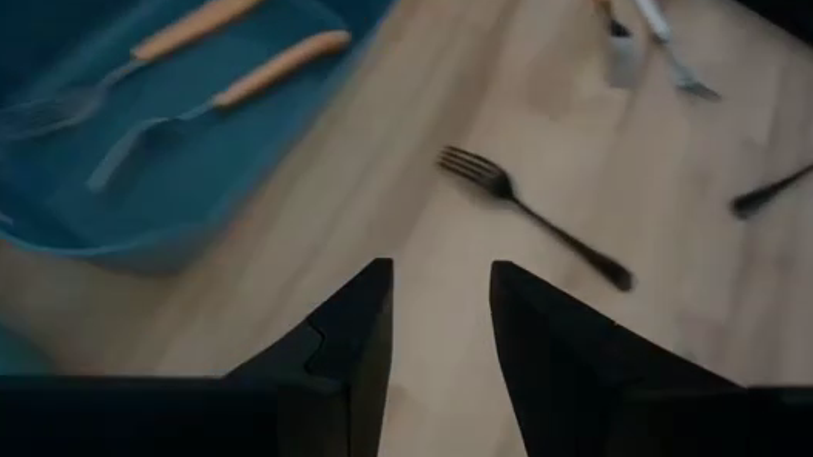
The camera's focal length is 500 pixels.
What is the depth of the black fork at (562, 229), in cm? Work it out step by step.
Actual size ~ 17.0 cm
Edges: (444, 149), (633, 278)
Size in pixels = sqrt((633 - 444)**2 + (278 - 149)**2) = 229 px
Distance from the camera = focal length * actual size / size in pixels = 500 * 17.0 / 229 = 37.1 cm
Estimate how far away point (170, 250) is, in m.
0.246
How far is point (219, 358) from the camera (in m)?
0.289
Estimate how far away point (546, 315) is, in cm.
7.8
